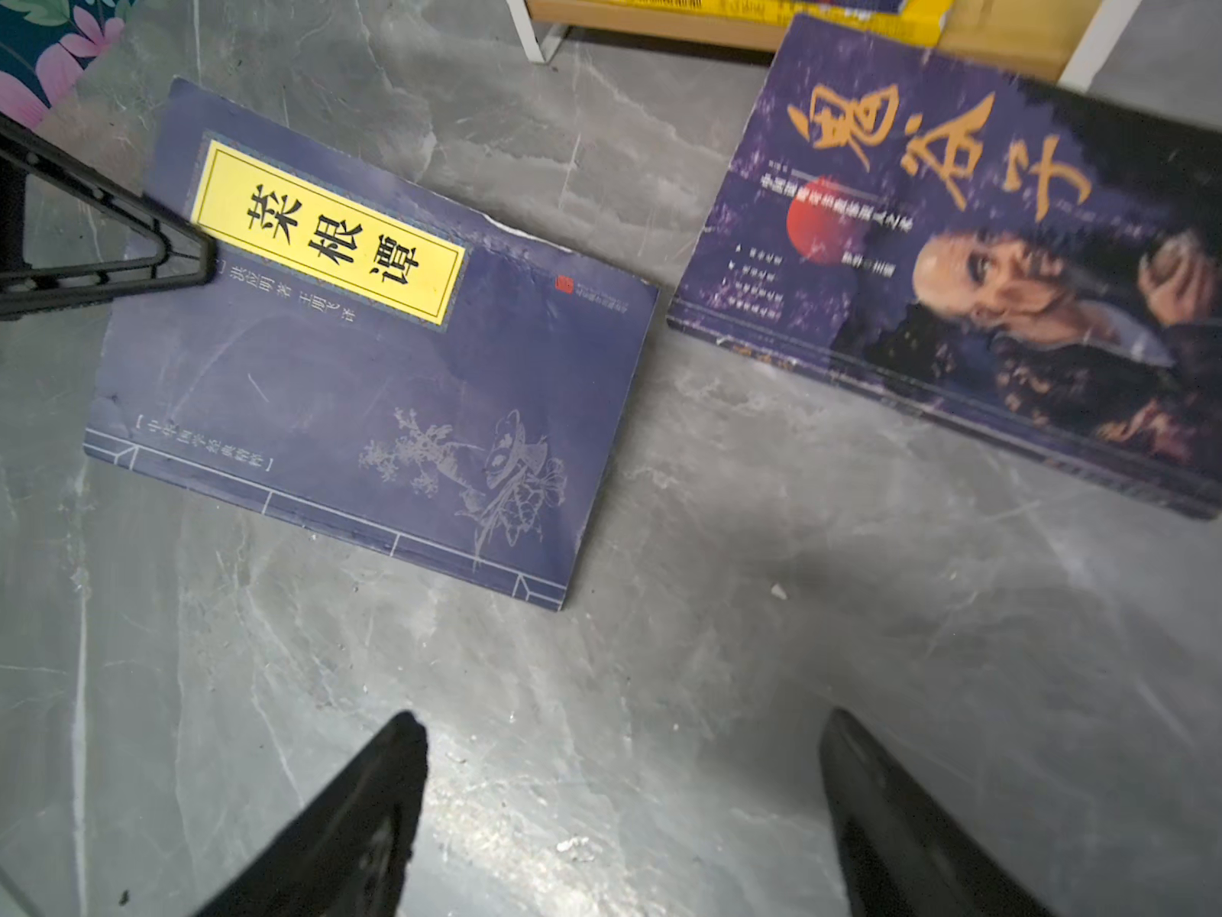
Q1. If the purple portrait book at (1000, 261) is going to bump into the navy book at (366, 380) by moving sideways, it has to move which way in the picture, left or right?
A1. left

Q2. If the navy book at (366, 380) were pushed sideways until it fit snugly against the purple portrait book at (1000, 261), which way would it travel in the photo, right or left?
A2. right

